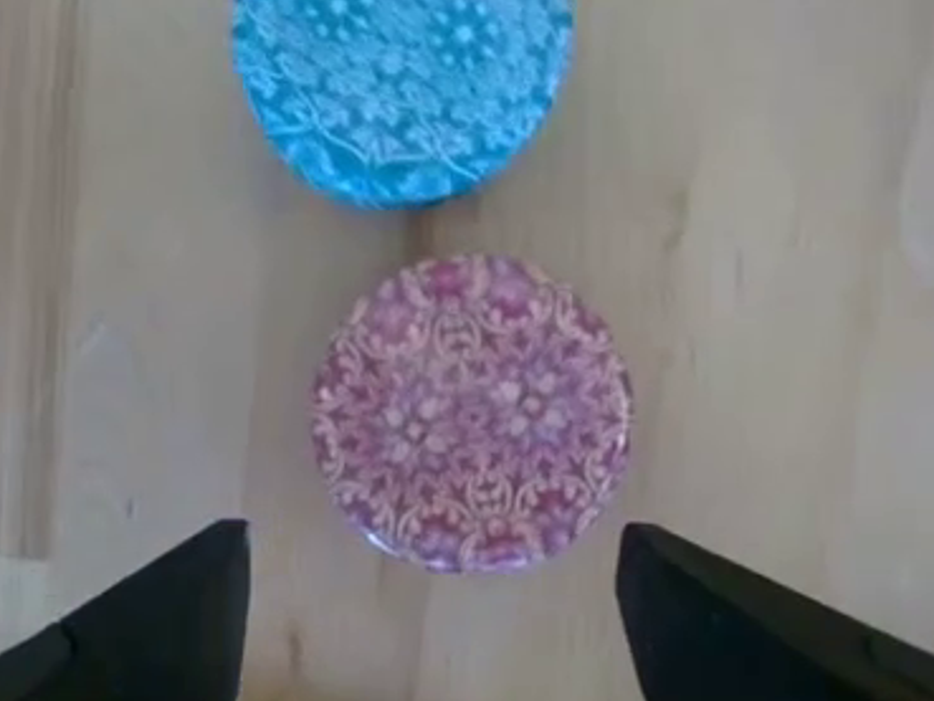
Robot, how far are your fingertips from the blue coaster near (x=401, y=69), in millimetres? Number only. 87
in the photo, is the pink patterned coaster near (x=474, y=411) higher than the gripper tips yes
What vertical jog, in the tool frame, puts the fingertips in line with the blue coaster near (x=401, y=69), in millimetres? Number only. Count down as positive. -63
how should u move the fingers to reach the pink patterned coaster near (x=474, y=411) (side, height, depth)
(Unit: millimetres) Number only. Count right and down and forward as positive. (+9, -4, +47)
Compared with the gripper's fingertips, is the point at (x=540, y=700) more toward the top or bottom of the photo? bottom
